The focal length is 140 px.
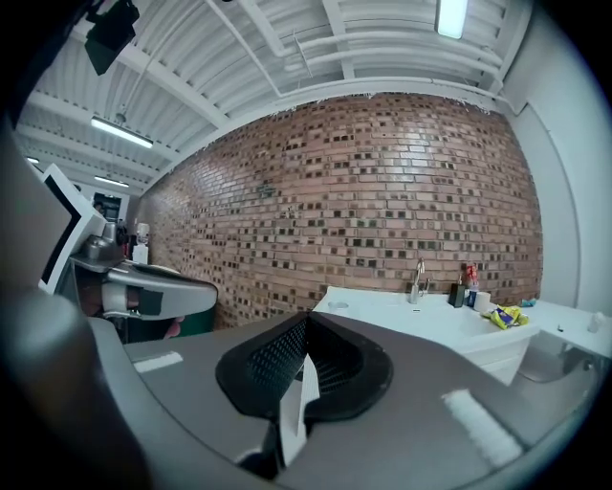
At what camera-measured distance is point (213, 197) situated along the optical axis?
1.39 metres

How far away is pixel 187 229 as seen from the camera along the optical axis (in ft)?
5.01

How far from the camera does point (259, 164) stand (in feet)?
3.93

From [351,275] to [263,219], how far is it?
0.78 m

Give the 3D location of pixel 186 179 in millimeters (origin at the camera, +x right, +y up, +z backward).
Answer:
(-1878, 939, -1735)

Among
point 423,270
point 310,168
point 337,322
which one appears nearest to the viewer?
point 337,322

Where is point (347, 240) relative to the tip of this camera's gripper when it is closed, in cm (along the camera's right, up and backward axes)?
(25.5, 4.8, -77.0)

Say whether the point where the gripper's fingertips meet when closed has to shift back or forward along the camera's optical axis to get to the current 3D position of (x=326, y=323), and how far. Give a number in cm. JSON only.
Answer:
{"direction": "back", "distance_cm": 2.0}

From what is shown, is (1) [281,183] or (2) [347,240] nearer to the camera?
(2) [347,240]

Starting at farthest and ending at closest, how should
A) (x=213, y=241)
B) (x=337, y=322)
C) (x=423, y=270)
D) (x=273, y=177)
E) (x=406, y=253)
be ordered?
(x=213, y=241), (x=273, y=177), (x=406, y=253), (x=423, y=270), (x=337, y=322)

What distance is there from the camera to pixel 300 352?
8.7cm

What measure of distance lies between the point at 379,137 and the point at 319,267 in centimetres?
103.4

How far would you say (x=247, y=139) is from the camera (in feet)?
4.34

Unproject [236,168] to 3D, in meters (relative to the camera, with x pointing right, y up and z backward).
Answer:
(-0.737, 0.735, -1.306)

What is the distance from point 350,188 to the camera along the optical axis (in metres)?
0.90

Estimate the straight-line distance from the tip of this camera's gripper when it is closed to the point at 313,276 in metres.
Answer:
0.85

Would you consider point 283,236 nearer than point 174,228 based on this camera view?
Yes

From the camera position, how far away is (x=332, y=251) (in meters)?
0.90

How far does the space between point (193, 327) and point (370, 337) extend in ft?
4.69

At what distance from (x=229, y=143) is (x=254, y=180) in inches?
33.86

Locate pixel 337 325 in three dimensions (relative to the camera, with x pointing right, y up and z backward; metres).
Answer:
(0.019, -0.055, -0.082)

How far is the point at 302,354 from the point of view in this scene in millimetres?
89

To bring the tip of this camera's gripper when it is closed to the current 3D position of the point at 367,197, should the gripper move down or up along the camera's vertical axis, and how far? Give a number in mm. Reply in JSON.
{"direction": "up", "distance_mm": 323}

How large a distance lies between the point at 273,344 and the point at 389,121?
1405 mm

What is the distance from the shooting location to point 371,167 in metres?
0.86

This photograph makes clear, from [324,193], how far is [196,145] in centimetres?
249.2
